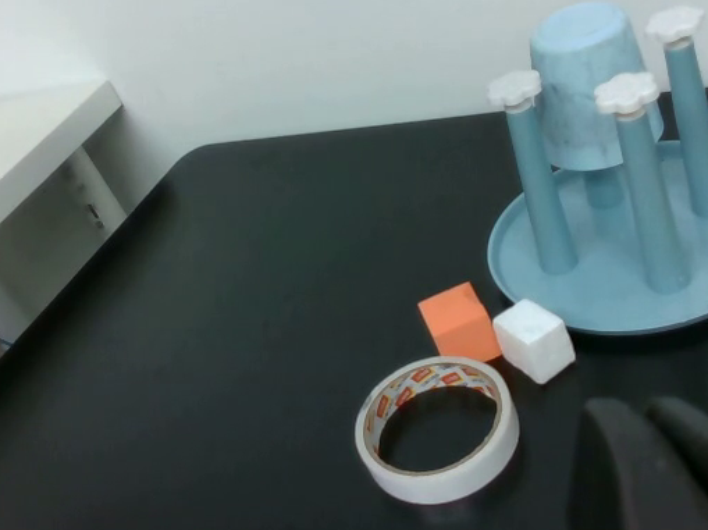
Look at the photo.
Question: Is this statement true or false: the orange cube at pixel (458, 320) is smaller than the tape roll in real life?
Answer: True

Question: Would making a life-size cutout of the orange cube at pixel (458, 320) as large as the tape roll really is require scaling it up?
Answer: Yes

